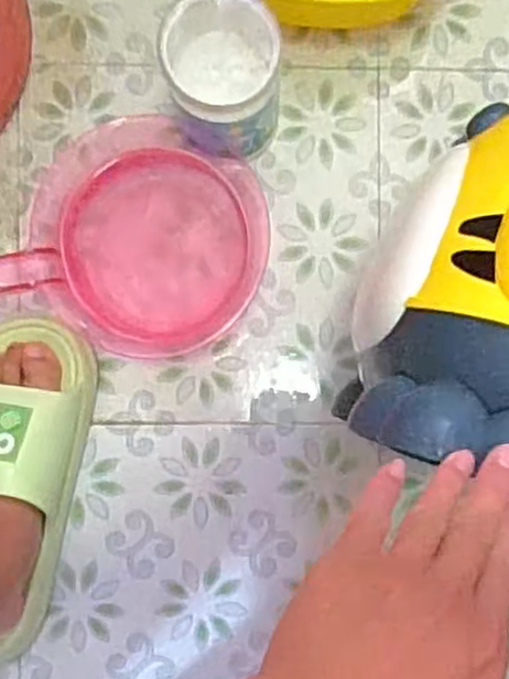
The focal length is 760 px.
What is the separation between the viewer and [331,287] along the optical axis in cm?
64.1

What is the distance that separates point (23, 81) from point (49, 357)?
231 mm

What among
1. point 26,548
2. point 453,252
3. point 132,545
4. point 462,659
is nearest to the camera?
point 462,659

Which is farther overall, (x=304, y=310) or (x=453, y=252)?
(x=304, y=310)

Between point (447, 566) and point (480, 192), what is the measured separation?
0.20m

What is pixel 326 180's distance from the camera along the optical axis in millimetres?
653

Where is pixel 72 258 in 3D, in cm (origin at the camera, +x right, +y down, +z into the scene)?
(-14.2, -6.2, 60.9)

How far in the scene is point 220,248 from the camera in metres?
0.62

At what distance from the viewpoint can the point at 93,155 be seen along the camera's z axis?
63.7 centimetres

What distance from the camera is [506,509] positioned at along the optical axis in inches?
11.85

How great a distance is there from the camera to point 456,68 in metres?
0.66

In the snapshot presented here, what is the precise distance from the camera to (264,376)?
24.98 inches

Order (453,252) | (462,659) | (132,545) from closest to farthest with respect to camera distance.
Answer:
(462,659) → (453,252) → (132,545)

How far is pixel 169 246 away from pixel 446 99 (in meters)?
0.27

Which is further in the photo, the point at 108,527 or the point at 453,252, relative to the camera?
the point at 108,527

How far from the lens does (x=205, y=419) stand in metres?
0.63

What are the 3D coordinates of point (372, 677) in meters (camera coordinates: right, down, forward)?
(0.036, 0.102, 0.219)

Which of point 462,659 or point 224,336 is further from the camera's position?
point 224,336

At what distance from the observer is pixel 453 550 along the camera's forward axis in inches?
10.91

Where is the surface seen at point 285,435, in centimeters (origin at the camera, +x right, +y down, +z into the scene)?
(2.6, 8.1, 62.8)

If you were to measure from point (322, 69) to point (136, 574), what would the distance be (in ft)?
1.48

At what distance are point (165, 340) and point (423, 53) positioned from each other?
329mm

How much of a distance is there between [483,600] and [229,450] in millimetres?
376
